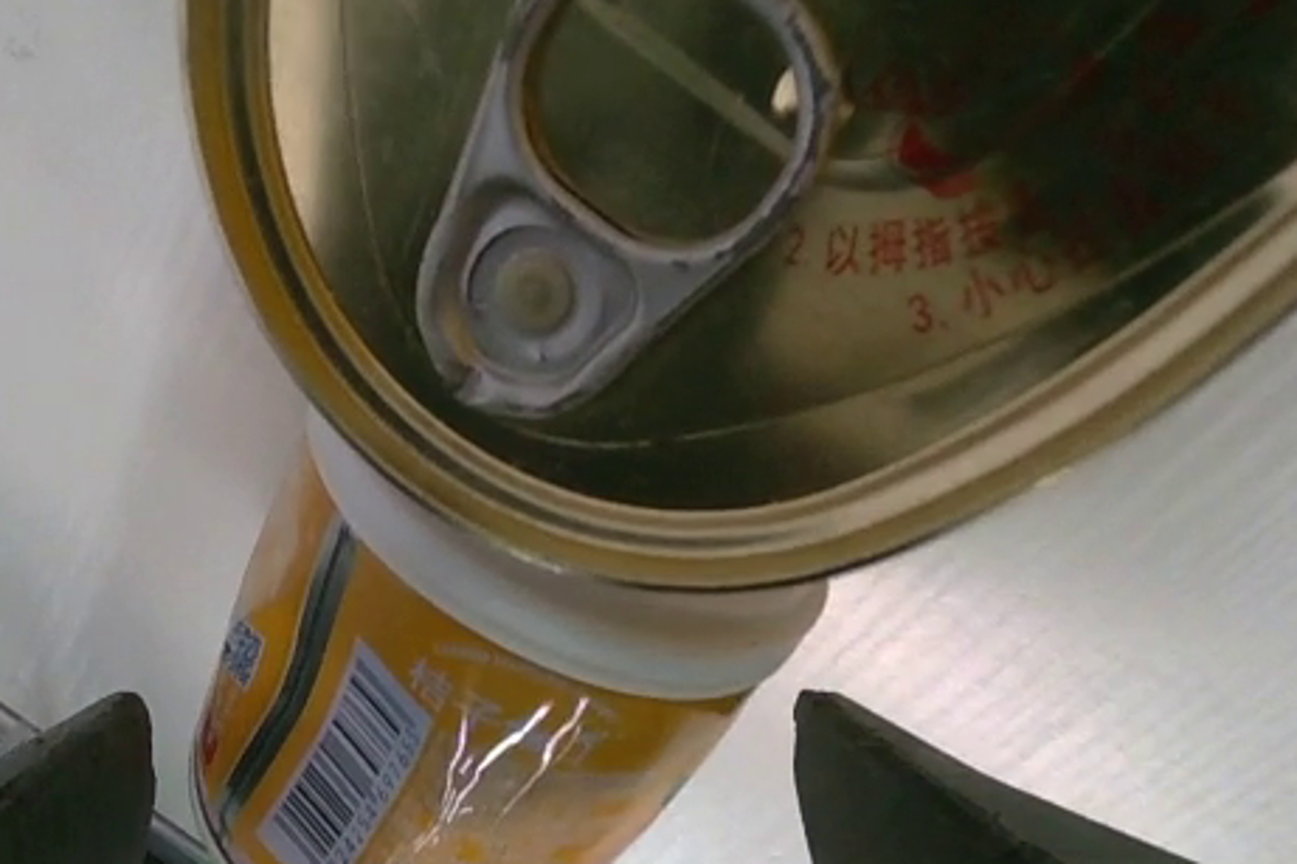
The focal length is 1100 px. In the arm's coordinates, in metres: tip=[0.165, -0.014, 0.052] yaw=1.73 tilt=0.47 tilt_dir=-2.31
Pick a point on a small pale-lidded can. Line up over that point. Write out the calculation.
Small pale-lidded can: pixel (451, 724)
Where the gripper would land: (470, 724)
Error right in the picture ≈ 0.006 m
Error up in the picture ≈ 0.018 m
Picture right, in the arm's axes = (cos(yaw), sin(yaw)) = (cos(1.73), sin(1.73)) = (-0.159, 0.987)
Picture up, in the arm's axes = (-sin(yaw), cos(yaw)) = (-0.987, -0.159)
Move = error right × picture right + error up × picture up = 0.006 × (-0.159, 0.987) + 0.018 × (-0.987, -0.159) = (-0.019, 0.003) m
Target = tip + move = (0.165, -0.014) + (-0.019, 0.003) = (0.146, -0.011) m
Distance to move = √((-0.019)² + 0.003²) = 0.019 m
Lined up to begin with (within 0.02 m)? 0.019 < 0.02, so yes
